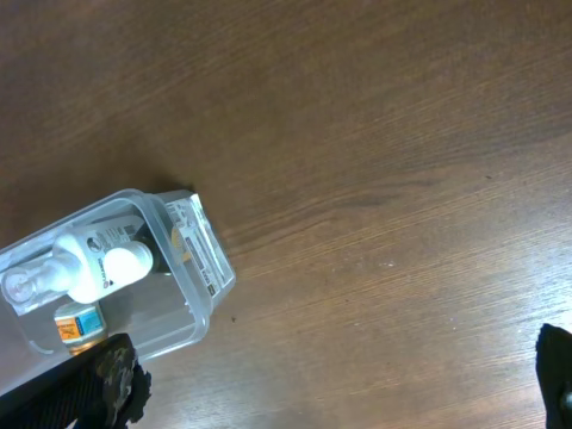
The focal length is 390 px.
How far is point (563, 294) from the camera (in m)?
0.352
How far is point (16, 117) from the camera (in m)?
0.410
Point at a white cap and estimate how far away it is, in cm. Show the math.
Pixel: (129, 260)
Opposite edges: (106, 272), (151, 253)
Apparent size = √((151 - 106)² + (272 - 253)²) = 49 px
True size ≈ 3.5 cm
Distance = focal length × true size / apparent size = 390 × 3.5 / 49 = 27.9 cm
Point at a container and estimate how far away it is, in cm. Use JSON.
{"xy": [2, 343], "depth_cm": 47.6}
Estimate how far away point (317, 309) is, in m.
0.395
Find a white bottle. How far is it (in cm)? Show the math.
Pixel: (74, 272)
Opposite edges: (2, 288), (146, 247)
Apparent size = √((146 - 2)² + (288 - 247)²) = 150 px
True size ≈ 11.1 cm
Distance = focal length × true size / apparent size = 390 × 11.1 / 150 = 28.9 cm
